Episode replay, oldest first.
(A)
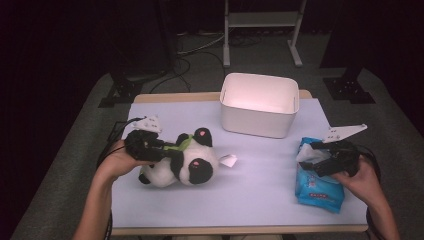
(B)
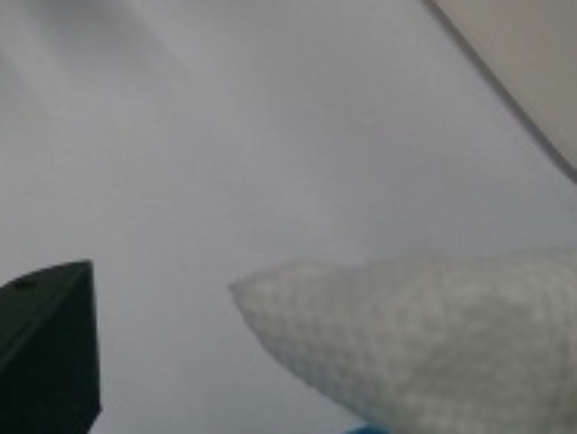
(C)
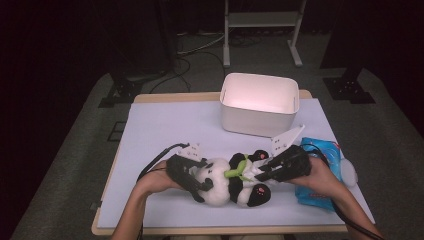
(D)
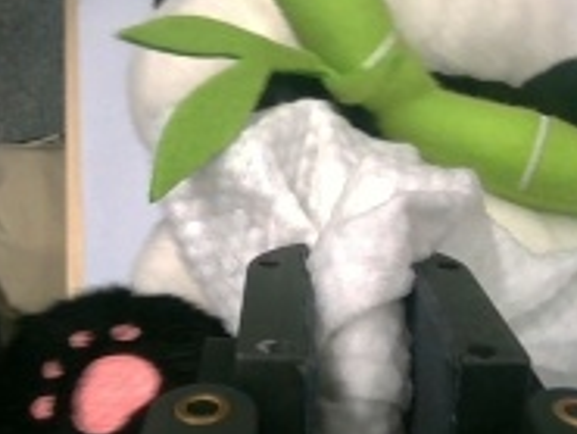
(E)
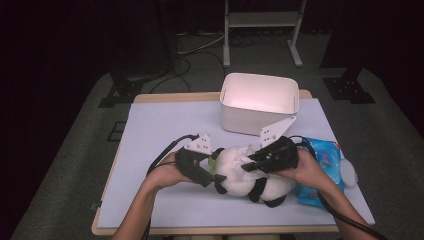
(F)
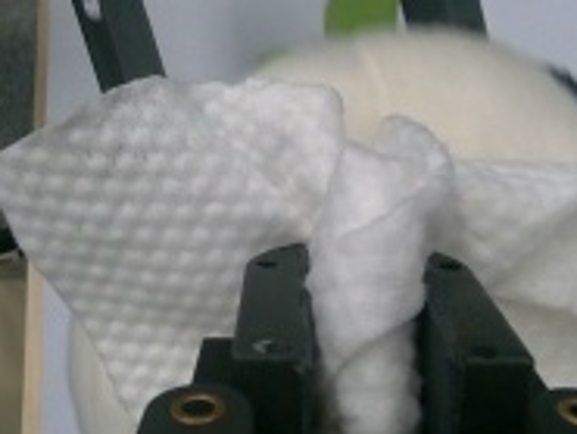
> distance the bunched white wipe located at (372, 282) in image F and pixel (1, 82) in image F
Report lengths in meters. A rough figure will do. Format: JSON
{"value_m": 1.35}
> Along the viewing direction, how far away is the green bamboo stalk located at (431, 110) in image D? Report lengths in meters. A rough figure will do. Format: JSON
{"value_m": 0.14}
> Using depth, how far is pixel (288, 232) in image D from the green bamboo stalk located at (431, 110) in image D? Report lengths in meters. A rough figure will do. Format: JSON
{"value_m": 0.04}
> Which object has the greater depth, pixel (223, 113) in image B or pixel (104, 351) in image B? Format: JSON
{"value": "pixel (223, 113) in image B"}
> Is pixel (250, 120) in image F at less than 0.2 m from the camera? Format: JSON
{"value": true}
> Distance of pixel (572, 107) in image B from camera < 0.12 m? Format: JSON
{"value": false}
